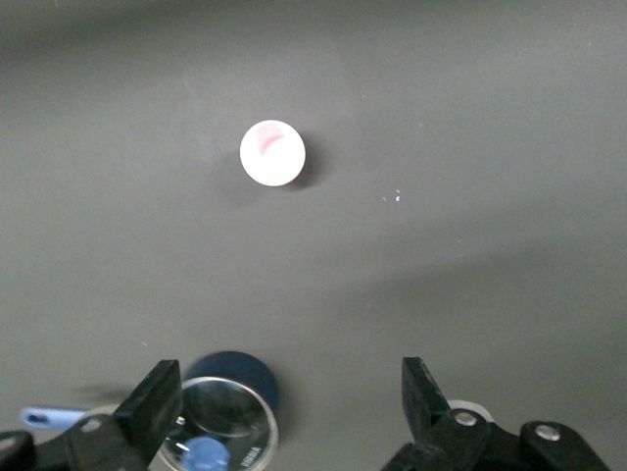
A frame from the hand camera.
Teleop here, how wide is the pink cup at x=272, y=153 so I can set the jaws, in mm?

82 mm, roughly.

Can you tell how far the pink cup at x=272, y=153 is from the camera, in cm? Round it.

I'd estimate 48 cm.

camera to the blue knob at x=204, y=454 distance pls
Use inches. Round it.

It's roughly 21 in from the lens.

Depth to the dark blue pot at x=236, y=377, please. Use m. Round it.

I'd estimate 0.52 m.

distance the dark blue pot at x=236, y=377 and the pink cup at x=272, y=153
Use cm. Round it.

Close to 31 cm.

